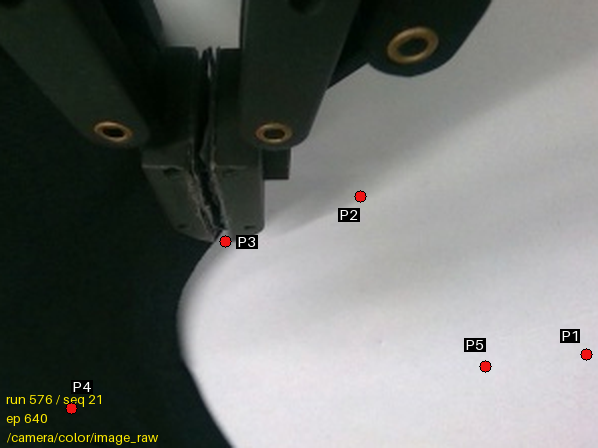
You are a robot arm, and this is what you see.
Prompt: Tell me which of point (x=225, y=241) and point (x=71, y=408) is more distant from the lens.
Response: point (x=71, y=408)

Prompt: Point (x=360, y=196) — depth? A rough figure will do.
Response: 5 inches

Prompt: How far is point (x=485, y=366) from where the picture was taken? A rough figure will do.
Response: 5 inches

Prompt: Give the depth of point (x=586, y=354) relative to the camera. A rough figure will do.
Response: 5 inches

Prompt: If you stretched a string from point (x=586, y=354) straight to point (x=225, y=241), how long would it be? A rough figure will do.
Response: 4 inches

